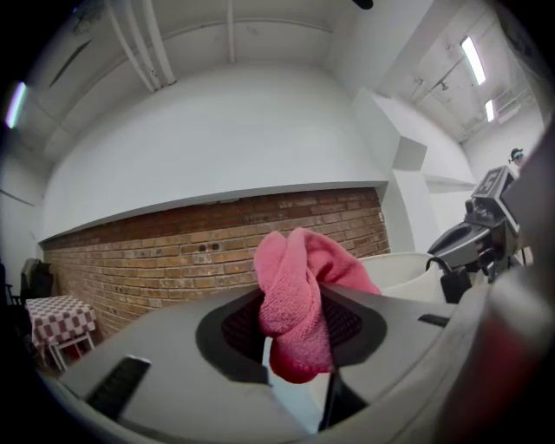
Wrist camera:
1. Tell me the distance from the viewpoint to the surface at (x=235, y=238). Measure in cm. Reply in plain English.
The depth of the surface at (x=235, y=238) is 62.5 cm.
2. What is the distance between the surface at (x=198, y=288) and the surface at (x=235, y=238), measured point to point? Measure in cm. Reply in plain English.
The estimated distance from the surface at (x=235, y=238) to the surface at (x=198, y=288) is 32.8 cm.
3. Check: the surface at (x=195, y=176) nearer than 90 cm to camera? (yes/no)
yes
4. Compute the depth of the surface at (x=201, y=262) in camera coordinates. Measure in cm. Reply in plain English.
From where the picture was taken, the surface at (x=201, y=262) is about 57.3 cm away.
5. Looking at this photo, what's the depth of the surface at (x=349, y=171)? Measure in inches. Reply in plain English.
From the viewpoint of this photo, the surface at (x=349, y=171) is 25.4 in away.
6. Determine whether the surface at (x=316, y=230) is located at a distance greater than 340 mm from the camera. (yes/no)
yes
